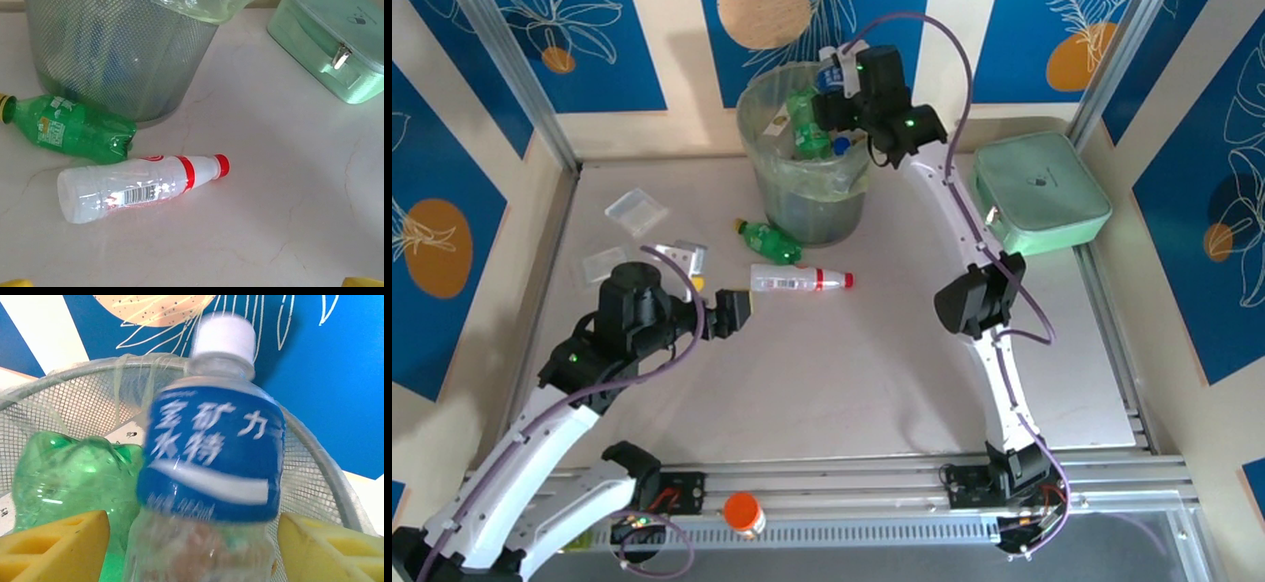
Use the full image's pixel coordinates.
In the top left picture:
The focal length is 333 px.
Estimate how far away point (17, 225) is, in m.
0.333
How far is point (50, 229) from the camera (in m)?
0.339
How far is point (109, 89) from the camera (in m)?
0.364
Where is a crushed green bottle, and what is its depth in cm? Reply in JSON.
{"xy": [67, 127], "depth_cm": 35.2}
